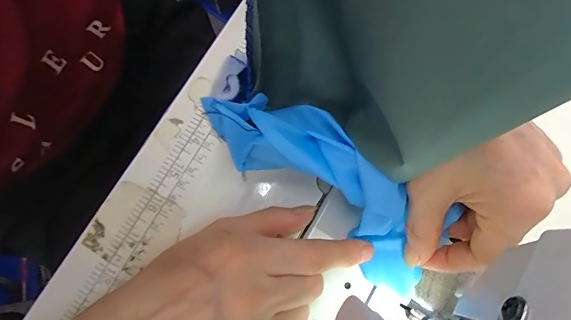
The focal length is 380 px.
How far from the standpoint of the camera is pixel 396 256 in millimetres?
226

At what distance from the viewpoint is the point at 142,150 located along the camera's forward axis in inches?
9.78

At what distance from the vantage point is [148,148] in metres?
0.25

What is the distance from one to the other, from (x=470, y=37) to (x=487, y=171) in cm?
7.6

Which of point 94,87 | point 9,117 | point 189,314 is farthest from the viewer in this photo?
point 94,87

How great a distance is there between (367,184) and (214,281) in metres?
0.09

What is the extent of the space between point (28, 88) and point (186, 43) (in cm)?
19.6

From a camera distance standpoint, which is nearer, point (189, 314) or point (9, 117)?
point (189, 314)

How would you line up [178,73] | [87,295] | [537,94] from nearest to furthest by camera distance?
1. [537,94]
2. [87,295]
3. [178,73]

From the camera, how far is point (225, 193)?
0.799ft

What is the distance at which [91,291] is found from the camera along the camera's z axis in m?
0.23

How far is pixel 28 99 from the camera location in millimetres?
272

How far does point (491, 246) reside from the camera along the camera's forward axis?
179 millimetres

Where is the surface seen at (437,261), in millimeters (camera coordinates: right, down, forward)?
(86, 57, 212)

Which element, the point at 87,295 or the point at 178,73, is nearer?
the point at 87,295

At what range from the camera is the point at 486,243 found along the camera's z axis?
7.14 inches

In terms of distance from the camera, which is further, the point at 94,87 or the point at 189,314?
the point at 94,87

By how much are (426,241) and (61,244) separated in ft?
1.15

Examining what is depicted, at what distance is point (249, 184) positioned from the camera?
243 millimetres

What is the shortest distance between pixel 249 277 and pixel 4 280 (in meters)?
1.02

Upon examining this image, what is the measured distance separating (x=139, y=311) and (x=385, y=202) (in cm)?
13.6

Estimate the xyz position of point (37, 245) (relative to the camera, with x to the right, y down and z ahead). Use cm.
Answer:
(-25.9, 8.9, 39.3)

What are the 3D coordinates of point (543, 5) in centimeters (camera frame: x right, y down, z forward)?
(6.4, -3.9, 9.4)
